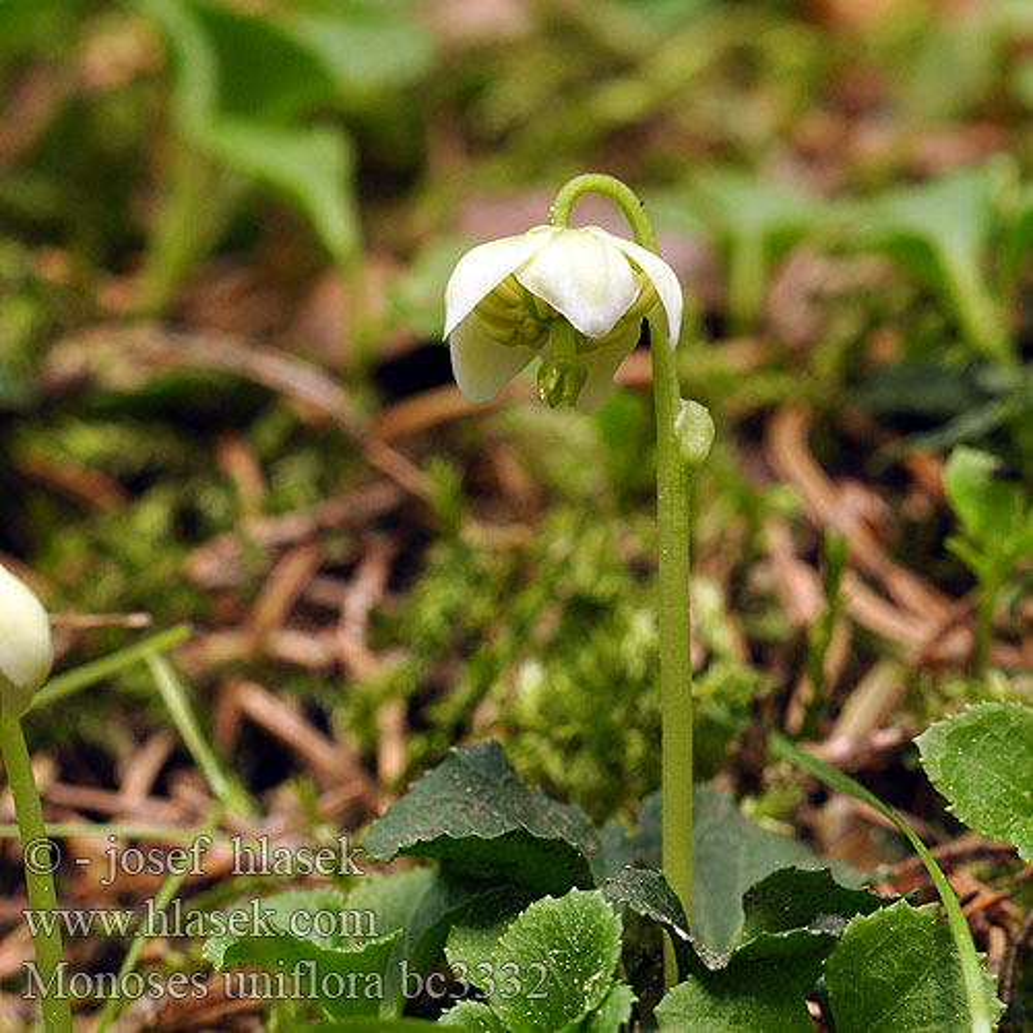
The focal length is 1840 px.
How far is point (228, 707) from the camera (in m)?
0.192
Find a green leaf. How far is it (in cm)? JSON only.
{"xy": [488, 825], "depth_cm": 13.0}
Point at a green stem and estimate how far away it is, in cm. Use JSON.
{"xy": [668, 565], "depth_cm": 12.8}
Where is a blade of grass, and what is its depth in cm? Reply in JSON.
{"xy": [110, 664], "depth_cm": 16.5}
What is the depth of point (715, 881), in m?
0.140
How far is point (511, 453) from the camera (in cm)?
21.8
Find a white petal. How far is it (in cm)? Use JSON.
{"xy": [581, 279], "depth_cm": 12.4}
